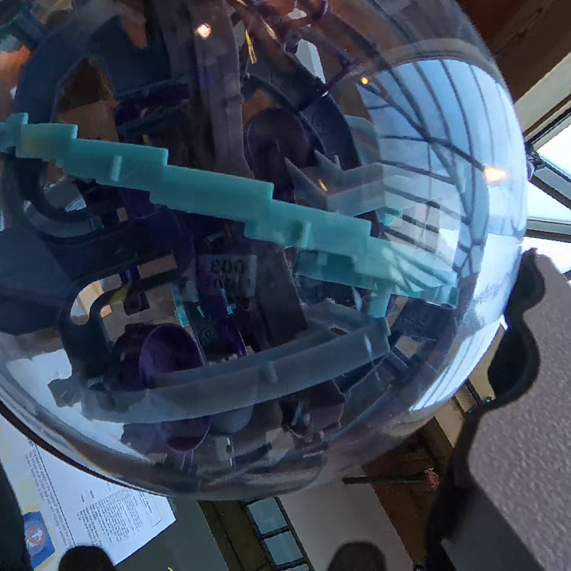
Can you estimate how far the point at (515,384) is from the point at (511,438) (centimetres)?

1.3 centimetres

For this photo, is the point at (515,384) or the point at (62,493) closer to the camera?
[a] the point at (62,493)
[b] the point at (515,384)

[b]

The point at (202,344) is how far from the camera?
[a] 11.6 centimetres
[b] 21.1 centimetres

[a]

